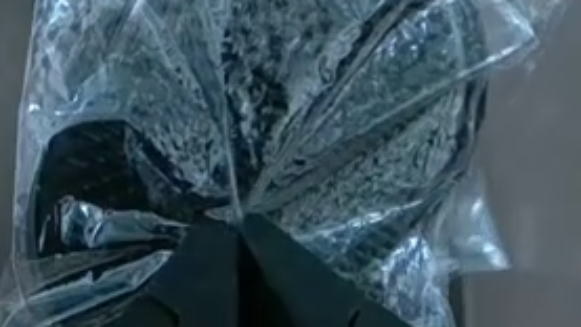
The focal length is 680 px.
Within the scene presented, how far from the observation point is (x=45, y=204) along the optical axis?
117mm

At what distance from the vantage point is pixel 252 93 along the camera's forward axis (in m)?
0.119

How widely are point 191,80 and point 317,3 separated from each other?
0.086 ft

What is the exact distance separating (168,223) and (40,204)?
0.024m

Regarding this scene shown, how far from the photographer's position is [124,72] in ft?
0.387

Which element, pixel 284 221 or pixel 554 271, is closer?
pixel 284 221

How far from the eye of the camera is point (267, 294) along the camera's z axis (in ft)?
0.271

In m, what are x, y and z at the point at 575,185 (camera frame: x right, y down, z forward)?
(0.082, 0.006, 0.218)

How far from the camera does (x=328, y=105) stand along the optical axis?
0.399ft

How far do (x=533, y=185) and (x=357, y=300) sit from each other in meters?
0.153

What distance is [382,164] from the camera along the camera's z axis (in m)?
0.126

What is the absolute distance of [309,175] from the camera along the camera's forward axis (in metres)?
0.122

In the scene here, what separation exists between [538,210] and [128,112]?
142 mm

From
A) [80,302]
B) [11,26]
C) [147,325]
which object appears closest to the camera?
[147,325]

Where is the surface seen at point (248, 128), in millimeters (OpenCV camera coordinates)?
(-8, -6, 118)

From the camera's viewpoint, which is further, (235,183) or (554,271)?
(554,271)

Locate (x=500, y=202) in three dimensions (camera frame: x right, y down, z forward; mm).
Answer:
(60, 11, 215)

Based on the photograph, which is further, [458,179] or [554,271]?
[554,271]

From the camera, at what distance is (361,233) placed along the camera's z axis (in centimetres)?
12.7

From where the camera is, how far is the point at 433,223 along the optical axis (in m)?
0.133

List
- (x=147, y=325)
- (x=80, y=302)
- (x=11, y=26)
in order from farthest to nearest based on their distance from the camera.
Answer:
(x=11, y=26)
(x=80, y=302)
(x=147, y=325)

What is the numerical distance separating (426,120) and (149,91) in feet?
0.164
